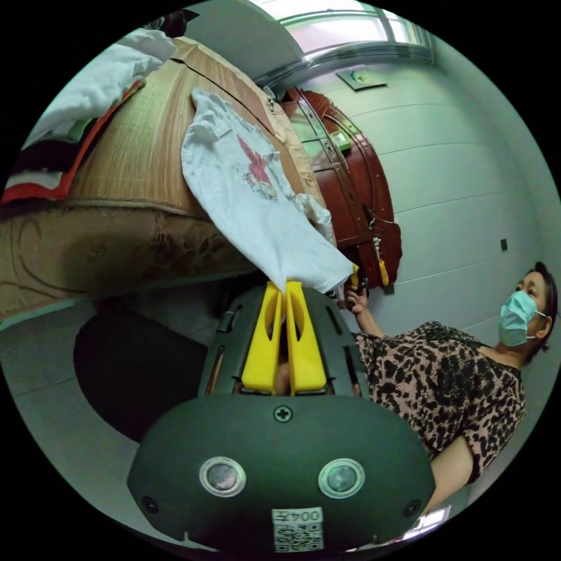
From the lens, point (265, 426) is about 42 millimetres away.
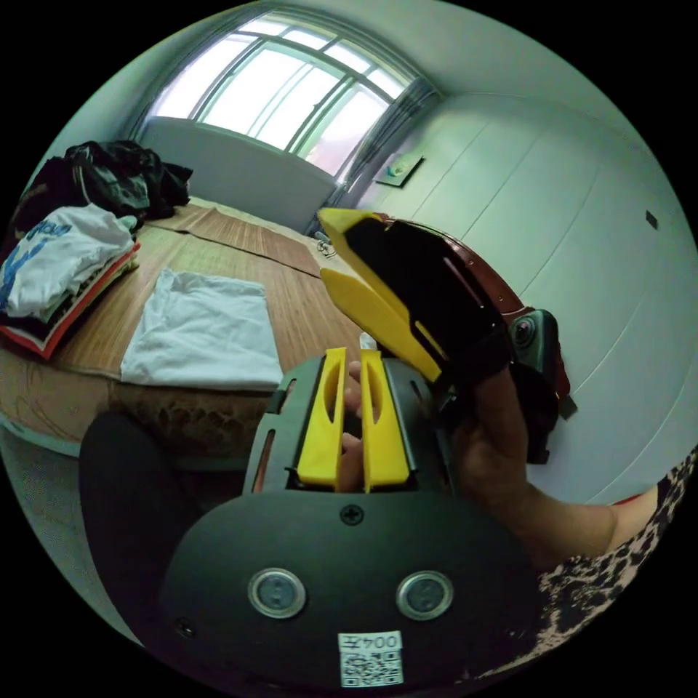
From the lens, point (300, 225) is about 2264 millimetres away.
